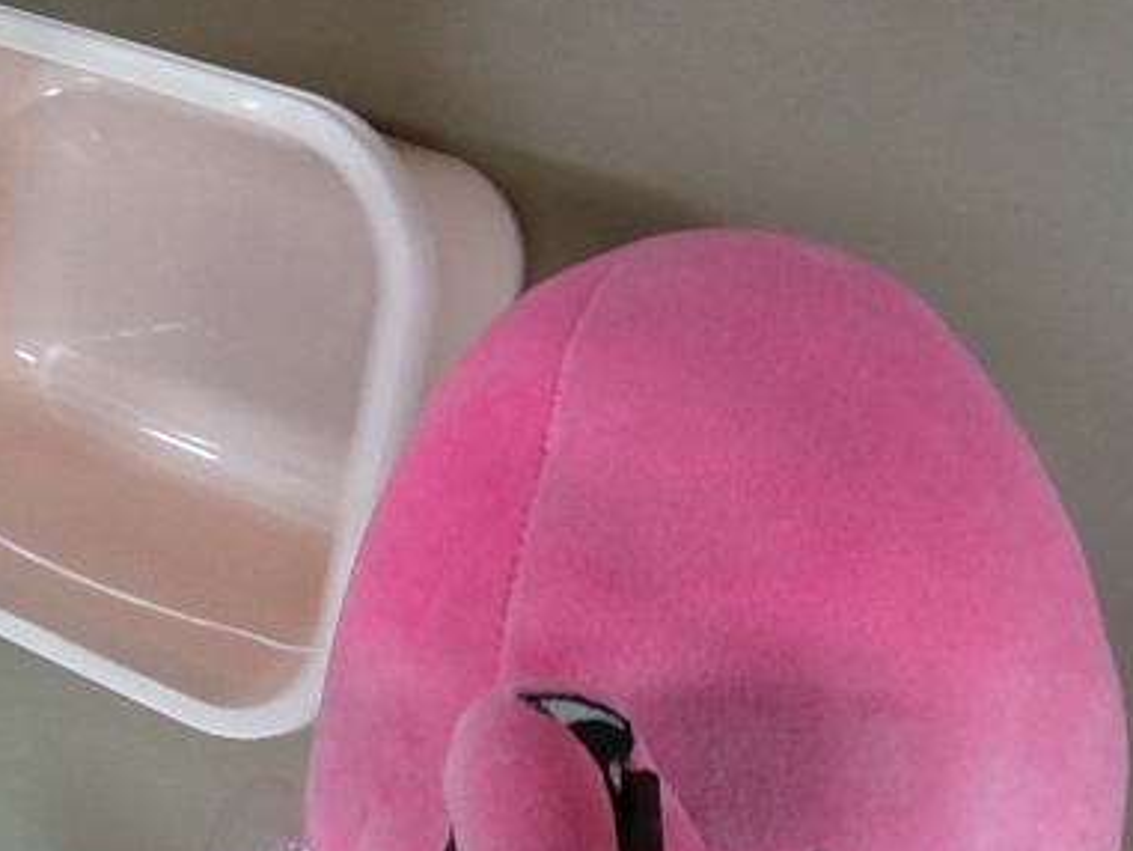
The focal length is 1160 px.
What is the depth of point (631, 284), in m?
0.209
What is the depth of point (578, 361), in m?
0.192
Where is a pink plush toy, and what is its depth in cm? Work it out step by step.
Location: (715, 495)
Edge pixels: (313, 752), (1080, 557)
Size in pixels = √((1080 − 313)² + (752 − 557)²) = 791 px
True size ≈ 13.0 cm
Distance = focal length × true size / size in pixels = 1160 × 13.0 / 791 = 19.1 cm
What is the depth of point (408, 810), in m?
0.163
